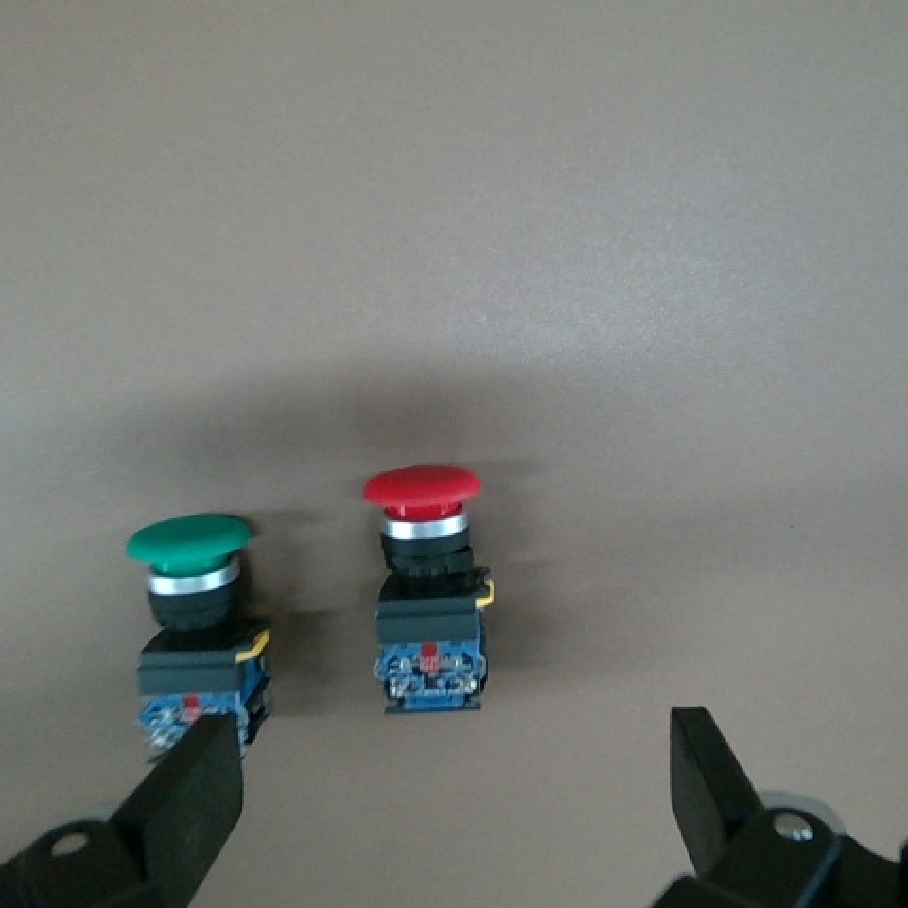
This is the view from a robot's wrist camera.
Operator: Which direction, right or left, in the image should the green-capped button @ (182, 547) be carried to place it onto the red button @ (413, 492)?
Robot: right
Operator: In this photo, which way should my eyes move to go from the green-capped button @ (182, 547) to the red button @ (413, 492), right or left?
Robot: right
